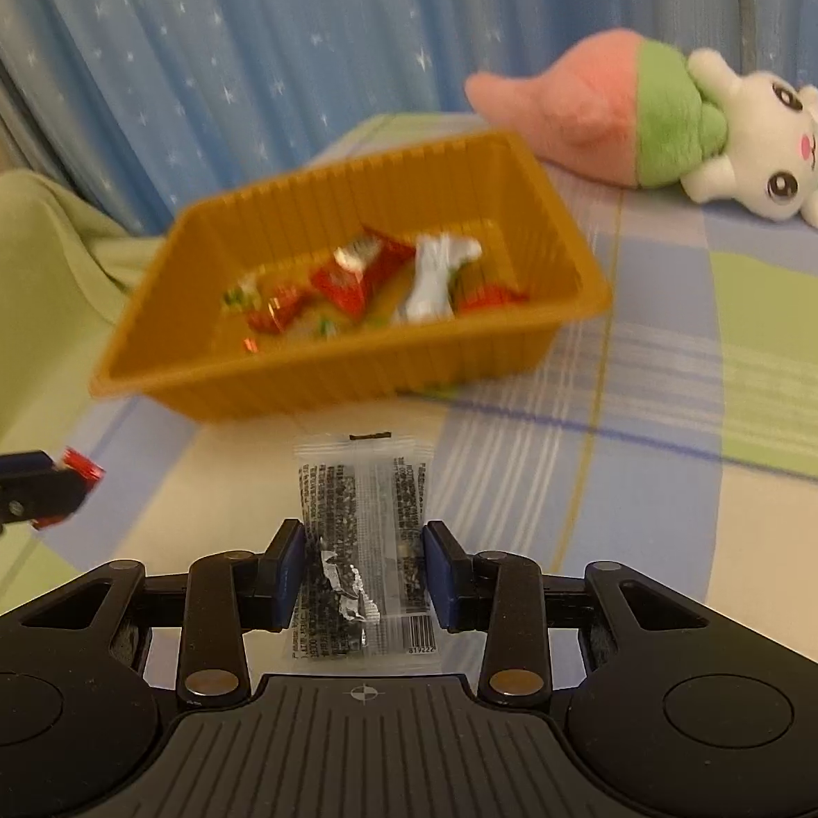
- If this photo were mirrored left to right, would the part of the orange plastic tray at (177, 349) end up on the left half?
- No
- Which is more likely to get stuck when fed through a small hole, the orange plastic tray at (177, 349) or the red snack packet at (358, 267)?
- The orange plastic tray
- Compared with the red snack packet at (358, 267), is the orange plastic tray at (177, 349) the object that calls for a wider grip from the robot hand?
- Yes
